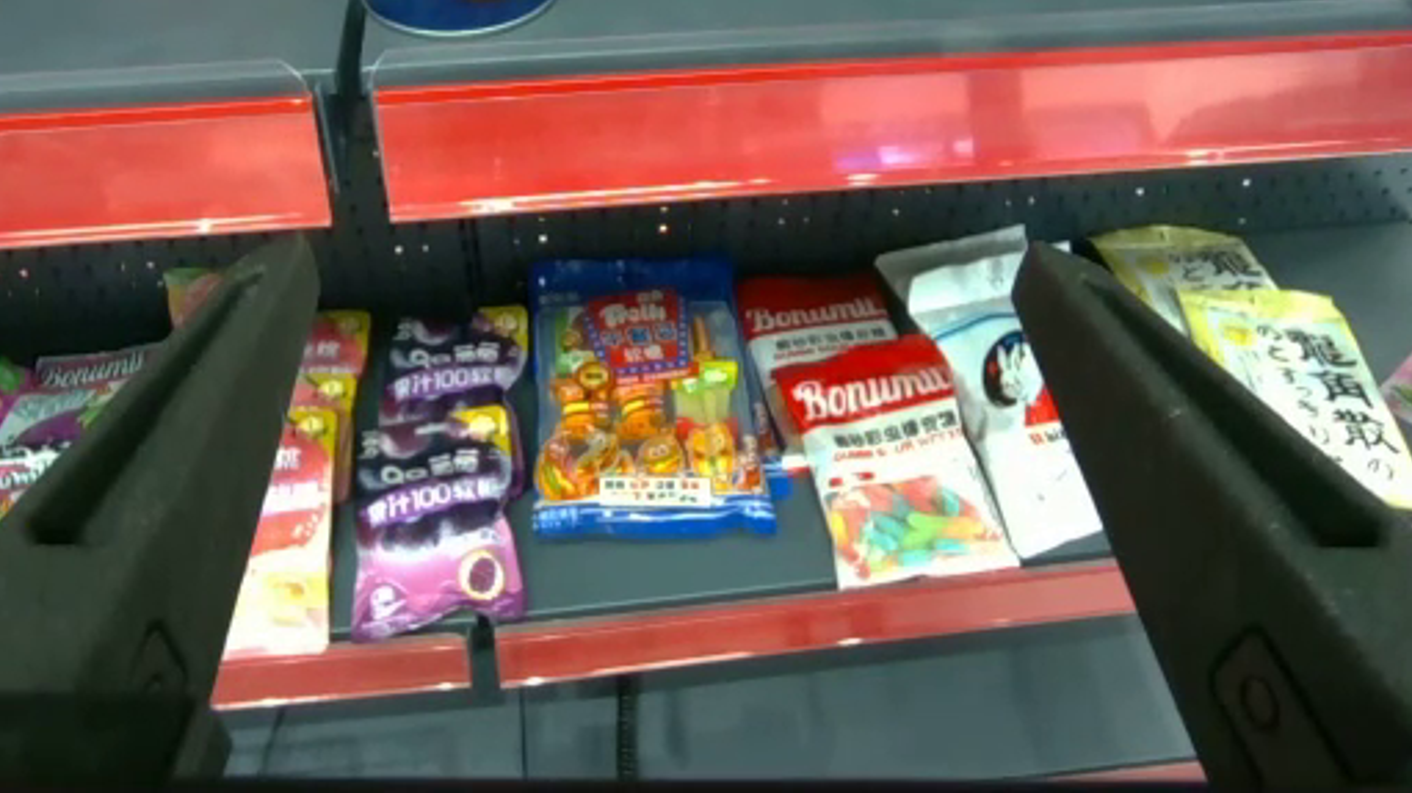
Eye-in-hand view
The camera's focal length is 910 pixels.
Query: Planning a pinch grasp on the snack packets at (634,396): how wide is it? Report lengths in cm.
Result: 15 cm
Query: How far away from the viewer does the snack packets at (634,396) sit? Report lengths in cm.
Result: 66 cm
